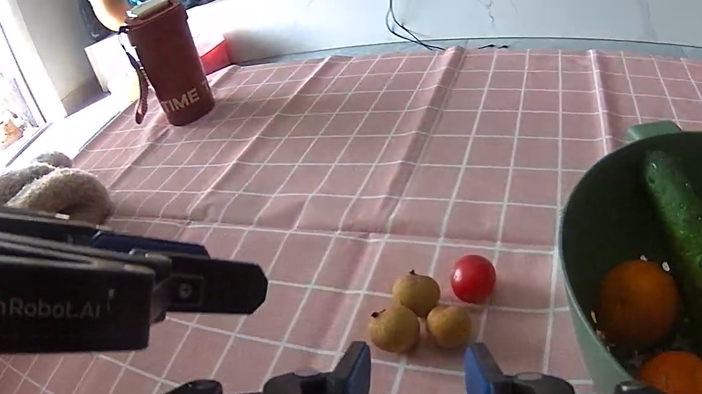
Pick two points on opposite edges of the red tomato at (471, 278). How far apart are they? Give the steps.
True span ≈ 2.6 cm
Edges: (452, 272), (495, 286)
Span in the image = √((495 − 452)² + (286 − 272)²) = 45 px
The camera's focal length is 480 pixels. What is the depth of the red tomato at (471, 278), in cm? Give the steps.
Distance = focal length × true span / span in the image = 480 × 2.6 / 45 = 27.7 cm
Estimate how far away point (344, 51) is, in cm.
176.4
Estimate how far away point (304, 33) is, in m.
1.78
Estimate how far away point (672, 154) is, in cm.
24.5
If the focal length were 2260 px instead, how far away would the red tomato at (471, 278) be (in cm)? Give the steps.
Distance = focal length × true span / span in the image = 2260 × 2.6 / 45 = 130.6 cm
